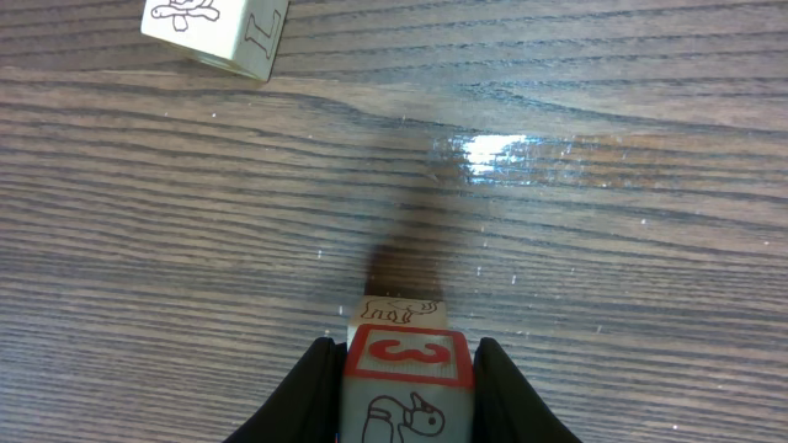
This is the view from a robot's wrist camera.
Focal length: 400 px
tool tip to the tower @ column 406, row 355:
0.6 cm
